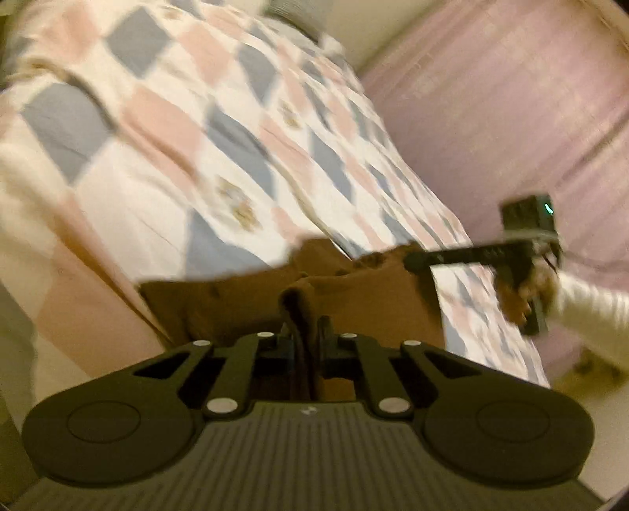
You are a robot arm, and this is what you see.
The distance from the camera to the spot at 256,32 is 0.7 m.
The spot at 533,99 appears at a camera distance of 1.3 m.
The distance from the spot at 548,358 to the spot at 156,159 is 2.4 m.
